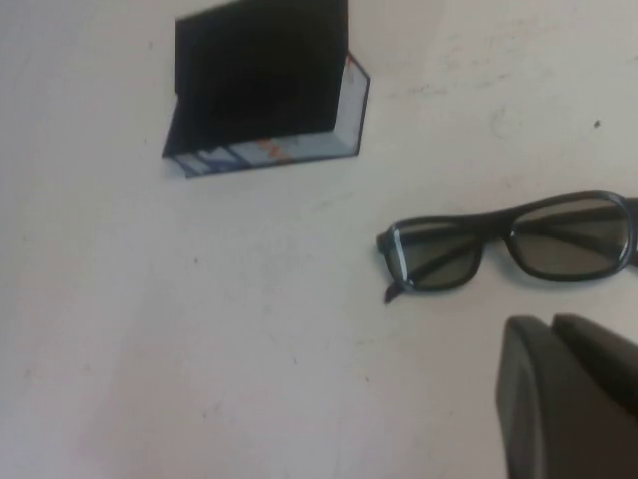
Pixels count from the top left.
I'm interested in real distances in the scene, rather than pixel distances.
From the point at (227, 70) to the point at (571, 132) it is 10 inches.
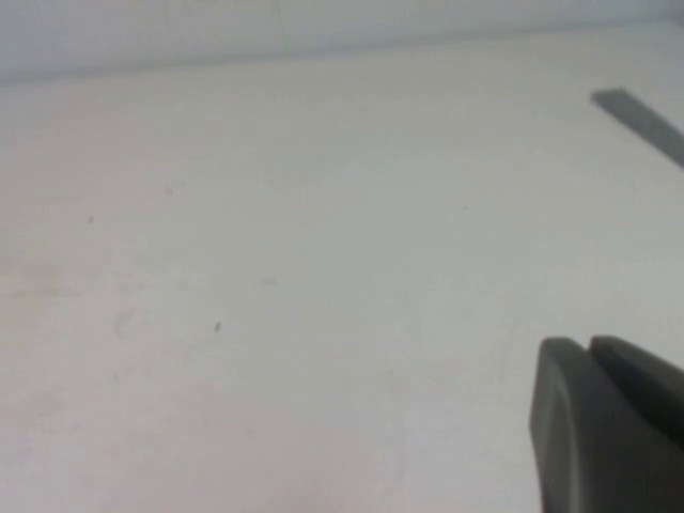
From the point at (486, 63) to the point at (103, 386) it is 19 inches.
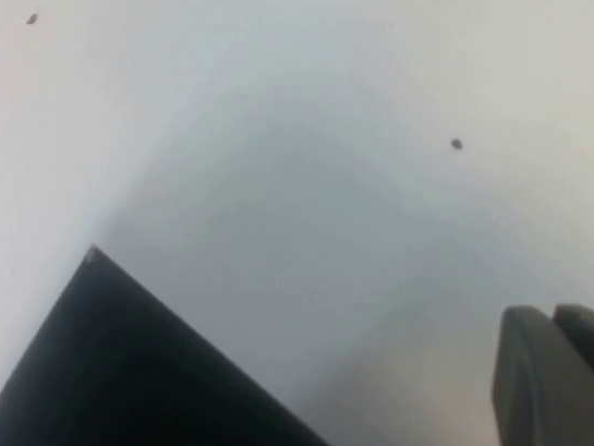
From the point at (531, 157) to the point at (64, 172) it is 6 inches.
